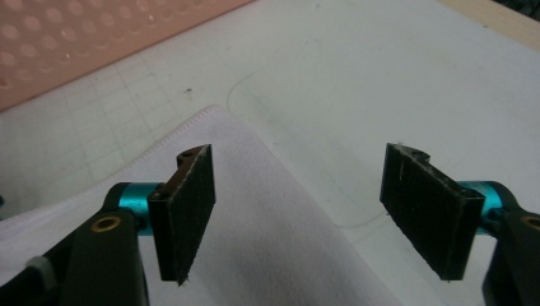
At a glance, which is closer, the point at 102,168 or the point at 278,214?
the point at 278,214

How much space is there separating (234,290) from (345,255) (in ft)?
0.201

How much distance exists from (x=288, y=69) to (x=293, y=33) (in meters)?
0.047

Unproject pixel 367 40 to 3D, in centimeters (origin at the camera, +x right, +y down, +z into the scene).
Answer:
(8.6, -9.9, 24.0)

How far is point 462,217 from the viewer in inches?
2.63

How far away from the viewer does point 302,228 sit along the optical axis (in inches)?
6.20

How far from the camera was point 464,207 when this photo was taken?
0.217 feet

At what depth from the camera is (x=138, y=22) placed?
23.1 cm

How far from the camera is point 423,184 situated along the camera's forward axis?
0.079 metres

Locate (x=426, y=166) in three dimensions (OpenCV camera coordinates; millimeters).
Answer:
(46, 4, 80)

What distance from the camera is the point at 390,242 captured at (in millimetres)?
150

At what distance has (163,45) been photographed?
25.5 cm

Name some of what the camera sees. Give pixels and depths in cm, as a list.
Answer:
- basket (77,38): 21.4 cm

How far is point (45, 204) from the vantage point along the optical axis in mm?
178

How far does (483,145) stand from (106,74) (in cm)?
29.4

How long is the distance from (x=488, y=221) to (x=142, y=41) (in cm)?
27.0

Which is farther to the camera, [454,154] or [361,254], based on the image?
[454,154]

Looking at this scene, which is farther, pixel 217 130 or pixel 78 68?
pixel 78 68
